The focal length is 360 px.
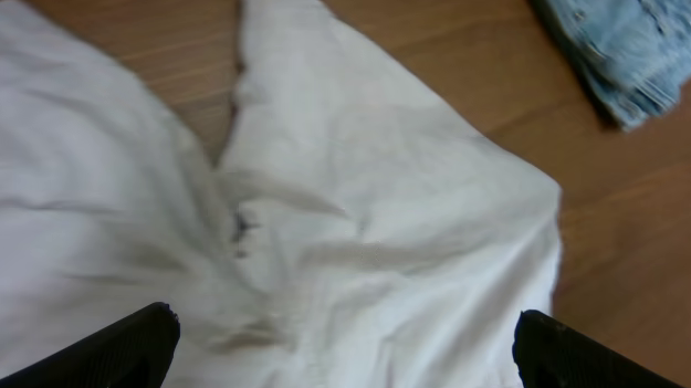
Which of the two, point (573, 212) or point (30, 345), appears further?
point (573, 212)

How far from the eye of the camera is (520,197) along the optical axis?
38.1cm

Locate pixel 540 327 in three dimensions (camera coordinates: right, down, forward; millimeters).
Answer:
(46, 32, 84)

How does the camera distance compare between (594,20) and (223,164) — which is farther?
(594,20)

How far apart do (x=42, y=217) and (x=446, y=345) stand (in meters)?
0.36

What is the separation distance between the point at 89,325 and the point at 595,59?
518 mm

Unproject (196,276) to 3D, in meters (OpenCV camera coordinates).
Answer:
(-0.122, 0.068, 0.293)

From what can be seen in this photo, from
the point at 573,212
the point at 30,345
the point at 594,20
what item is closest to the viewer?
the point at 30,345

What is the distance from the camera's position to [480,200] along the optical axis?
0.37 metres

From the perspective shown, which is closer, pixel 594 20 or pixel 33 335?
pixel 33 335

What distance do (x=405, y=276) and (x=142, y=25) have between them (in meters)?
0.31

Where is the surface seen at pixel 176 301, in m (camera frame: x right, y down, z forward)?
(-0.137, 0.087, 0.289)

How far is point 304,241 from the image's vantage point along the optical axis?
0.32 meters

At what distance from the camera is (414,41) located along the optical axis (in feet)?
1.13

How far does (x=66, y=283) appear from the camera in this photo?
0.27m

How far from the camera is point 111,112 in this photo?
0.901 ft

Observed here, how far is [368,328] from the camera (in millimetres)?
335

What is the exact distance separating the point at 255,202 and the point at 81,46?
6.88 inches

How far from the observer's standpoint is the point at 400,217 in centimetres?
34.3

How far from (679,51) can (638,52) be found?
0.07m

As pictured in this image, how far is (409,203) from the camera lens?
0.35 metres

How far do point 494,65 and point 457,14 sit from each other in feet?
0.21

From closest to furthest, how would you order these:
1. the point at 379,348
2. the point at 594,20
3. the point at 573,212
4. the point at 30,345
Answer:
1. the point at 30,345
2. the point at 379,348
3. the point at 594,20
4. the point at 573,212
